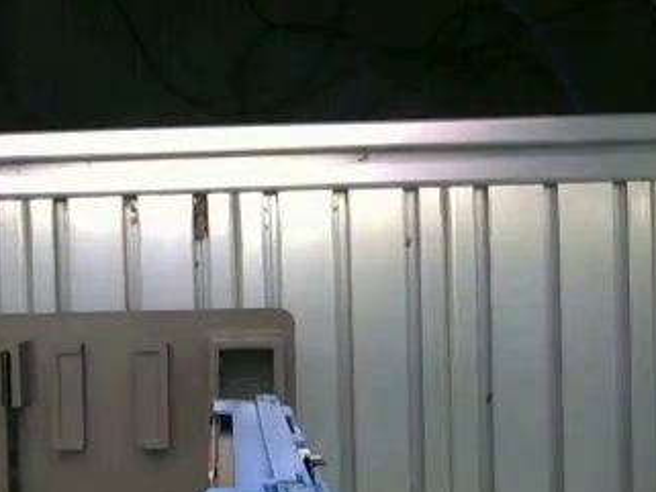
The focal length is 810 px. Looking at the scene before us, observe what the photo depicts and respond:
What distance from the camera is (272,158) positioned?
46.4 centimetres

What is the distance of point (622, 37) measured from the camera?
53.76 inches

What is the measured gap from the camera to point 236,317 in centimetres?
44.9

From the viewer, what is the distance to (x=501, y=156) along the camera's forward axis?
18.83 inches

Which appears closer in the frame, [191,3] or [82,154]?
[82,154]

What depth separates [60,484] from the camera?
1.420ft

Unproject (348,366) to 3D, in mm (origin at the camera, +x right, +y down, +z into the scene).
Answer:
(11, 69, 466)

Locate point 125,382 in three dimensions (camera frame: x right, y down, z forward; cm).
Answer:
(-11.2, 7.6, 43.8)

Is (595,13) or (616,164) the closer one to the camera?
(616,164)

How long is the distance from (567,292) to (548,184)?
0.062 meters

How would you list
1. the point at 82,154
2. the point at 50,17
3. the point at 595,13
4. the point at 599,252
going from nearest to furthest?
1. the point at 82,154
2. the point at 599,252
3. the point at 50,17
4. the point at 595,13

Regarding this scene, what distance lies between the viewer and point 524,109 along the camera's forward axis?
53.02 inches

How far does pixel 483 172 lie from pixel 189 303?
18.2 centimetres

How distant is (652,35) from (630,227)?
3.284 ft

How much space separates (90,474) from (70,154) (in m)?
0.181

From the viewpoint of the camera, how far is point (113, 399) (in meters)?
0.437

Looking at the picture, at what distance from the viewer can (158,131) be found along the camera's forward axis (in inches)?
17.90
